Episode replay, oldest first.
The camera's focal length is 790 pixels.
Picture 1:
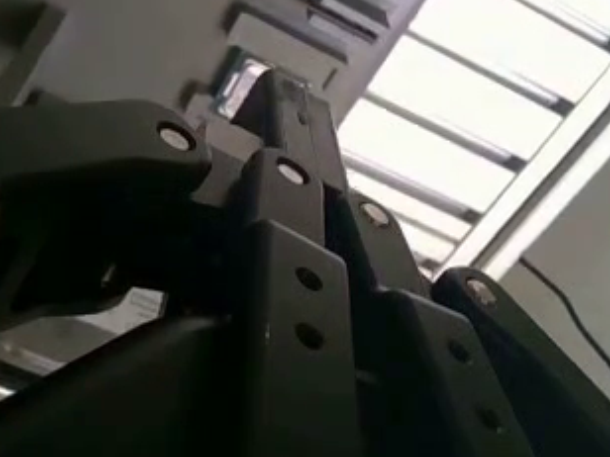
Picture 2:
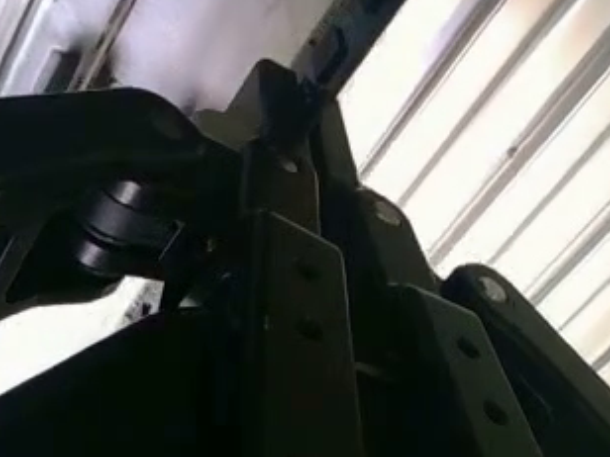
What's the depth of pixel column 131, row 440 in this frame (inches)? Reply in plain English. About 3 in.
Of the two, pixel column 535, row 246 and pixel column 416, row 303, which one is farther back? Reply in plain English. Pixel column 535, row 246 is the farther one.
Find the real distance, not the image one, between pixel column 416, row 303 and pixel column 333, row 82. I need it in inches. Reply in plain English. Estimated: 2 in.
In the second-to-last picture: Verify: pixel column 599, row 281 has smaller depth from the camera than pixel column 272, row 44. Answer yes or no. No
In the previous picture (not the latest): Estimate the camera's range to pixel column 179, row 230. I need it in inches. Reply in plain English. Depth: 4 in.
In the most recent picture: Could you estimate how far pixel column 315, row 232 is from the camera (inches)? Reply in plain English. Estimated at 4 in.
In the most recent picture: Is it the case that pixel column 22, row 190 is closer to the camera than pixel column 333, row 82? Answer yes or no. Yes
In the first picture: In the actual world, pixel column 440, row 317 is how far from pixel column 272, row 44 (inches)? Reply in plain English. approx 11 in
